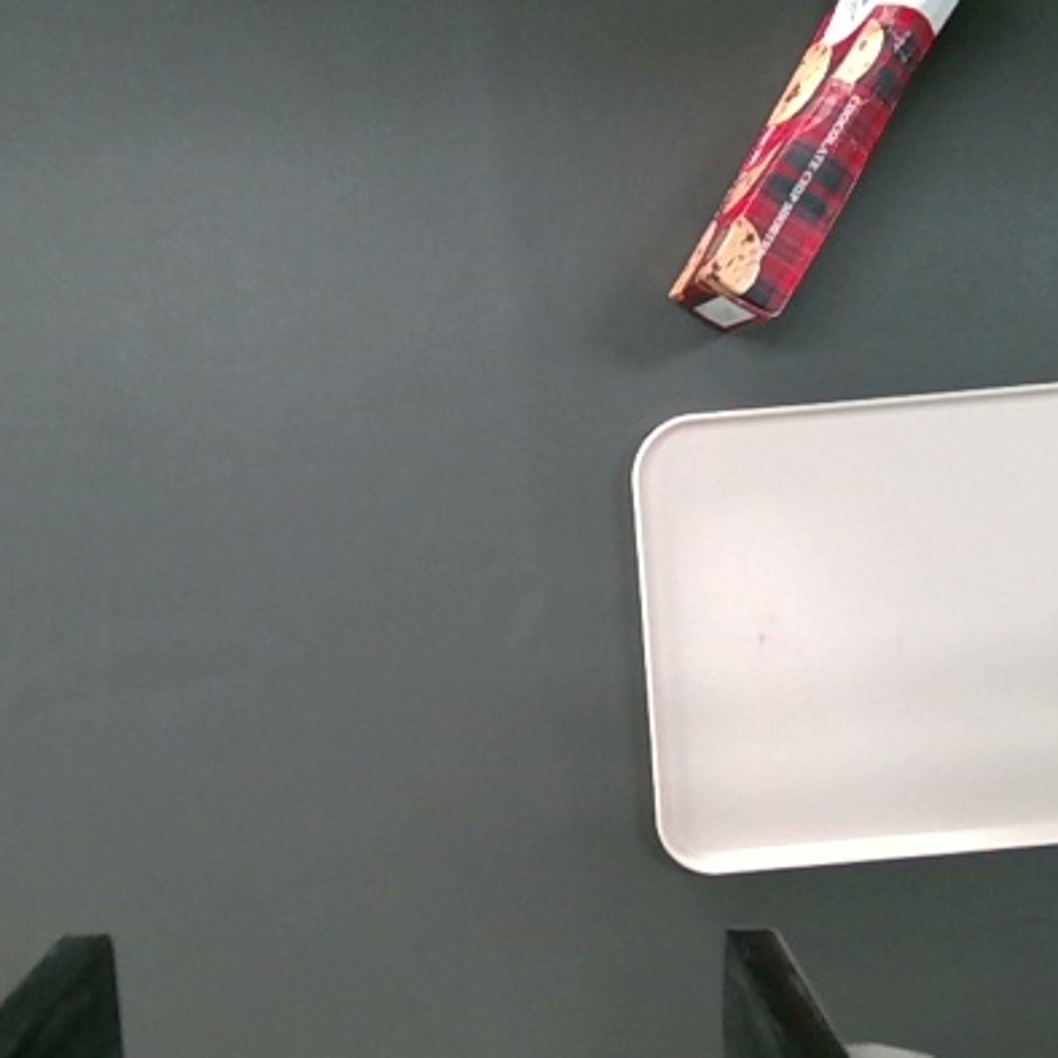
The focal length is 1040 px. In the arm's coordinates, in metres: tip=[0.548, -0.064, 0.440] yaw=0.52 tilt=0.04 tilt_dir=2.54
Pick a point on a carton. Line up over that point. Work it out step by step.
Carton: pixel (825, 154)
Spot straight below the gripper: (475, 595)
Gap right in the image ≈ 0.164 m
Gap up in the image ≈ 0.210 m
Image right, in the arm's axes = (cos(yaw), sin(yaw)) = (cos(0.52), sin(0.52)) = (0.868, 0.497)
Image up, in the arm's axes = (-sin(yaw), cos(yaw)) = (-0.497, 0.868)
Move = gap right × image right + gap up × image up = 0.164 × (0.868, 0.497) + 0.210 × (-0.497, 0.868) = (0.038, 0.264) m
Target = tip + move = (0.548, -0.064) + (0.038, 0.264) = (0.586, 0.200) m
Distance to move = √(0.038² + 0.264²) = 0.267 m
Lined up before moving (within 0.02 m)? 0.267 ≥ 0.02, so no
